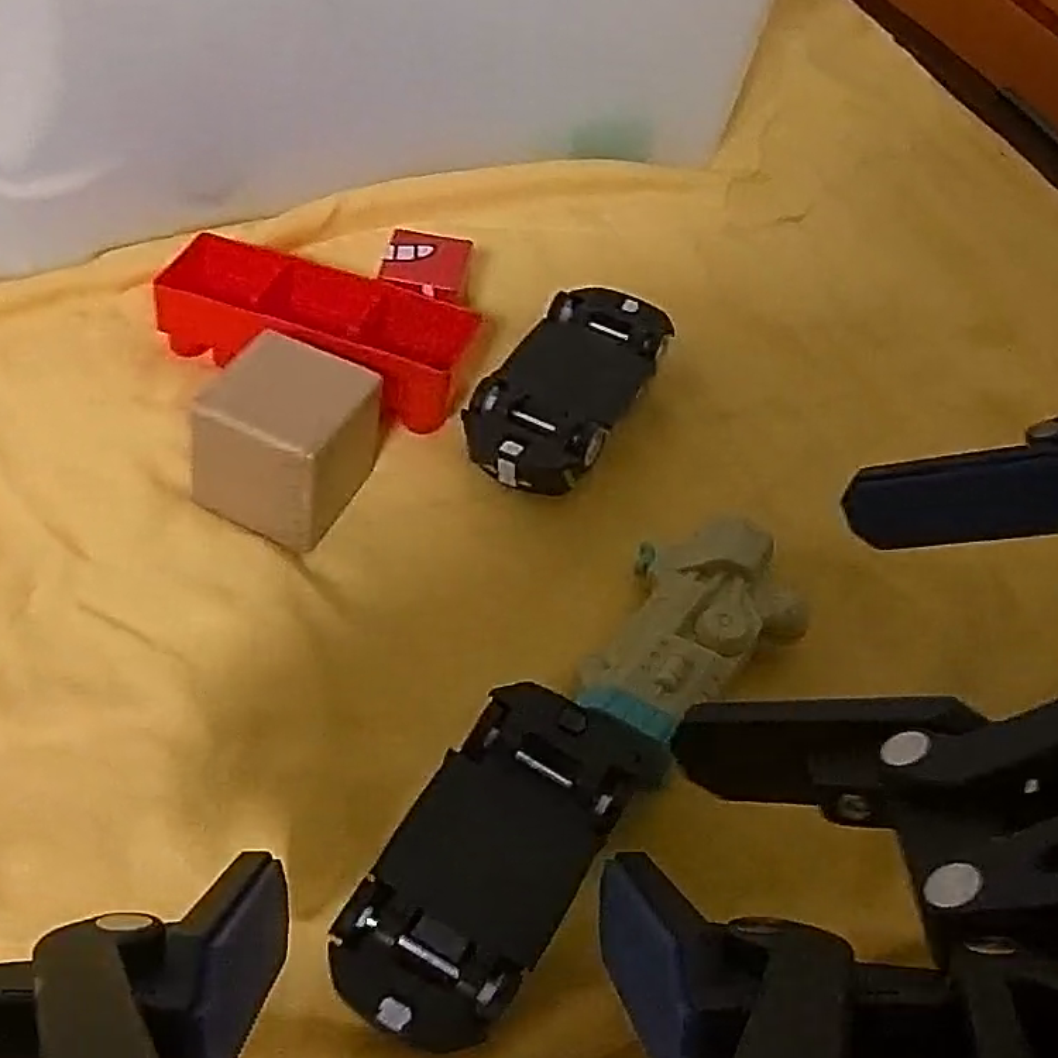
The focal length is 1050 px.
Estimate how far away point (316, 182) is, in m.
0.27
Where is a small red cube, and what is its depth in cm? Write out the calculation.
Location: (425, 264)
Edge pixels: (383, 257), (469, 272)
Size in the image = √((469 - 383)² + (272 - 257)²) = 87 px
True size ≈ 2.1 cm
Distance = focal length · true size / size in the image = 1050 · 2.1 / 87 = 25.3 cm
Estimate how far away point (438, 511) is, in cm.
22.7
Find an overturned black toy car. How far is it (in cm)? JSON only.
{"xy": [570, 390], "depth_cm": 23.2}
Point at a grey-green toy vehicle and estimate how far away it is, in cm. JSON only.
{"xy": [691, 638], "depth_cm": 19.8}
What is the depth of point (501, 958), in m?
0.16
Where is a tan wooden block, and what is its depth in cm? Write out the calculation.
Location: (284, 454)
Edge pixels: (237, 524), (326, 351)
Size in the image = √((326 - 237)² + (524 - 351)²) = 195 px
True size ≈ 4.0 cm
Distance = focal length · true size / size in the image = 1050 · 4.0 / 195 = 21.5 cm
